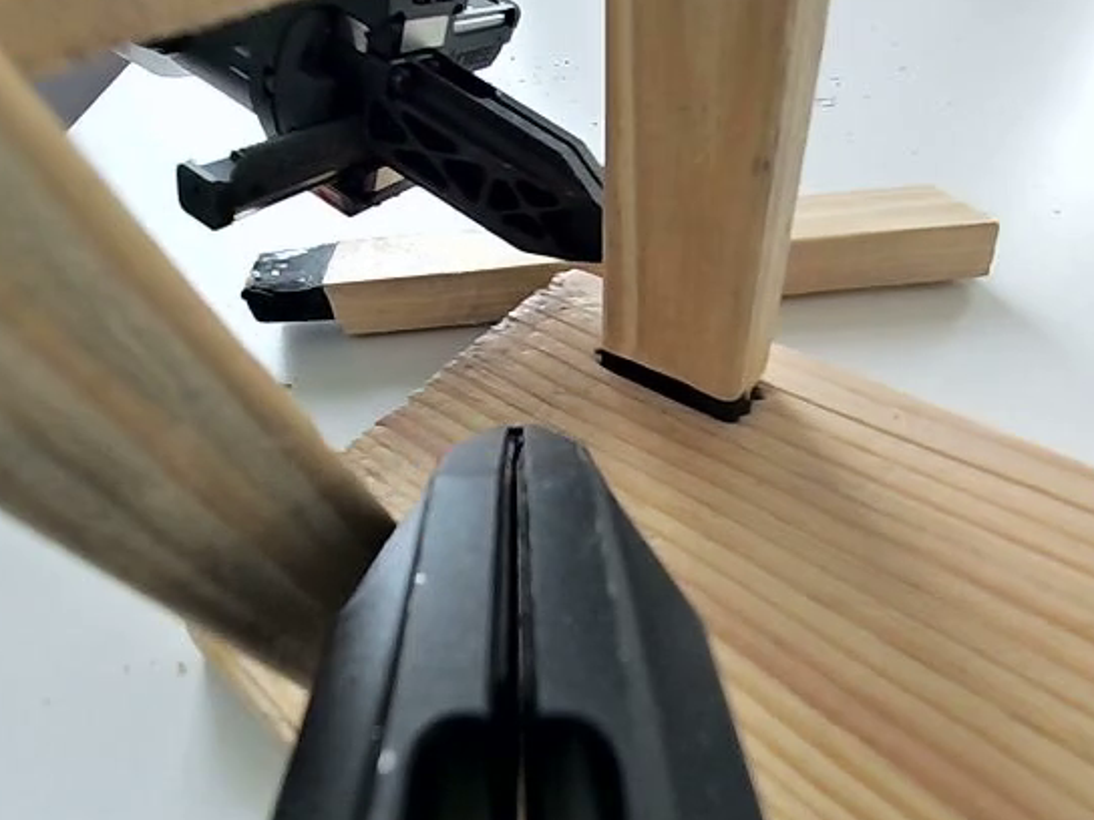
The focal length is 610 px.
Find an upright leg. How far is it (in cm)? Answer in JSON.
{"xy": [710, 129], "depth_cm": 11.1}
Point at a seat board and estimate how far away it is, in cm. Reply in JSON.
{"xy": [909, 555], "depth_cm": 11.3}
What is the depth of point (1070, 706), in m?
0.093
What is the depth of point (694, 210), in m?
0.121
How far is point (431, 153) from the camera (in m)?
0.162
